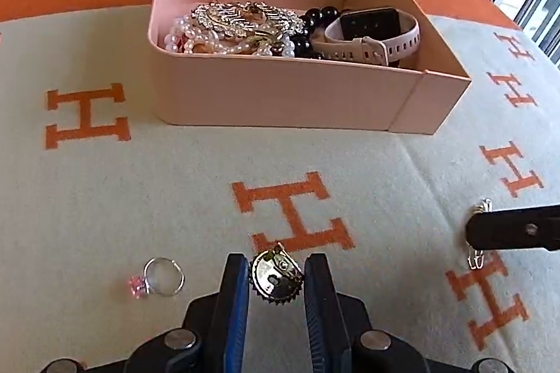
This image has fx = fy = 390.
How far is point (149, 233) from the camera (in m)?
0.16
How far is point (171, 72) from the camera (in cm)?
16.9
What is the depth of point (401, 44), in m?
0.22
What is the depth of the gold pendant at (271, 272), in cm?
13.4
